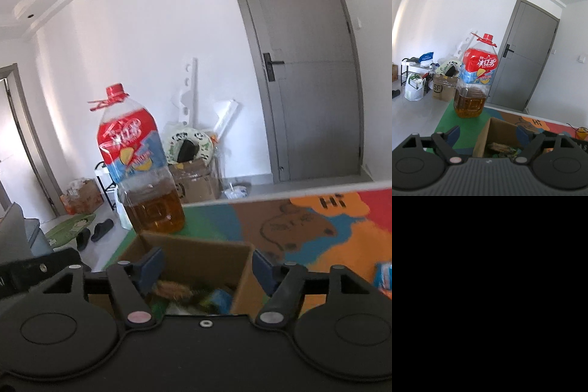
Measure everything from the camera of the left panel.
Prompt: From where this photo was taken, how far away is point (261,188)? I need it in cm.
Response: Maybe 190.6 centimeters.

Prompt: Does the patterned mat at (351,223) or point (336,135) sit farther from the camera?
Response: I think point (336,135).

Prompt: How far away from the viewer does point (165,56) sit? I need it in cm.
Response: It's 157.0 centimeters away.

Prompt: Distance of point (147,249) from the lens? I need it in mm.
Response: 291 millimeters.

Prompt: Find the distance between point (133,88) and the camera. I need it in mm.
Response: I'd say 1769 millimeters.

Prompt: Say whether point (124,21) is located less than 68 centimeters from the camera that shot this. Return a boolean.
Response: false

